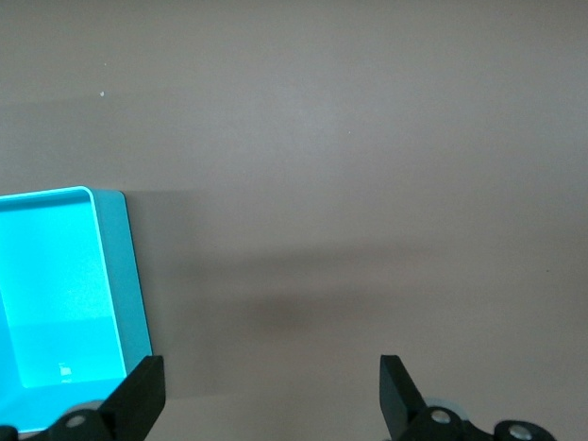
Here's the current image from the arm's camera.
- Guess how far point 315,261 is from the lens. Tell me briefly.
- Point 315,261 appears at a camera distance of 56.7cm.
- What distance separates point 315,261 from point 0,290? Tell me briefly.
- Between point 315,261 and point 0,290, the distance is 50.1cm.
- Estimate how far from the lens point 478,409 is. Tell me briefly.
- The distance from the camera to point 478,409 is 59.8cm.
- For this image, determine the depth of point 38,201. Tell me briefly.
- Seen from the camera, point 38,201 lies at a depth of 55.3cm.
